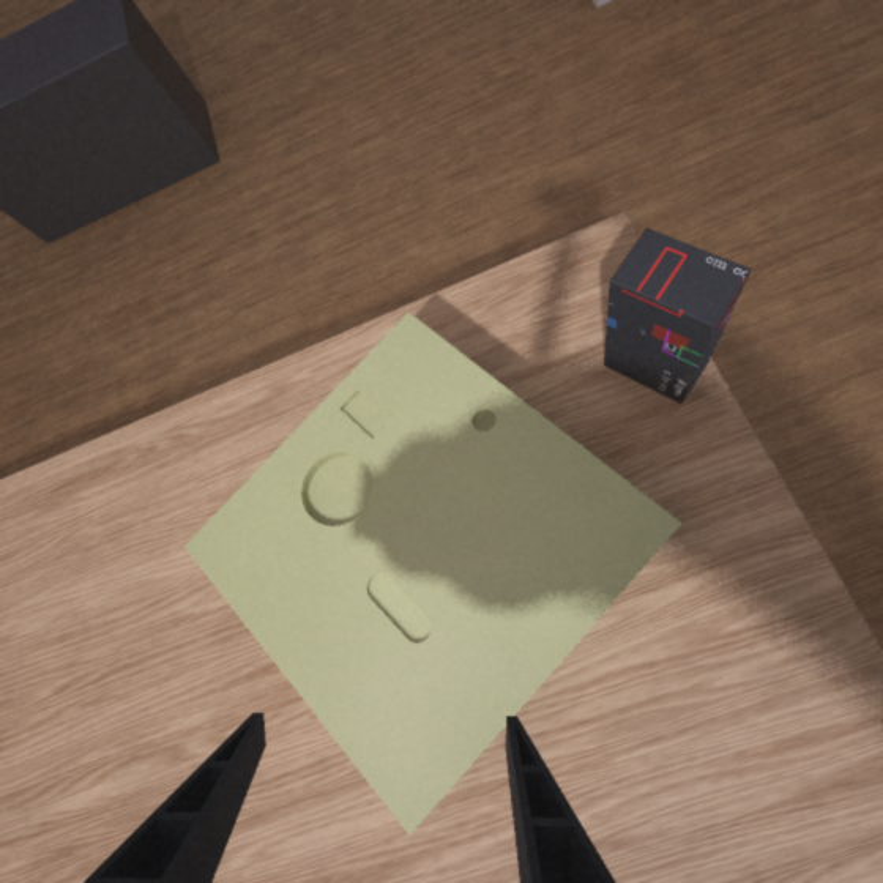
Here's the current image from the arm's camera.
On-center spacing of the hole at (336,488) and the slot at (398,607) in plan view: 7.1 cm
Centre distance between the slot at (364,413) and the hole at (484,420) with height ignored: 6.7 cm
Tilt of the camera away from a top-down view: 23°
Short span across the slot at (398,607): 1.4 cm
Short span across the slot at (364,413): 1.4 cm
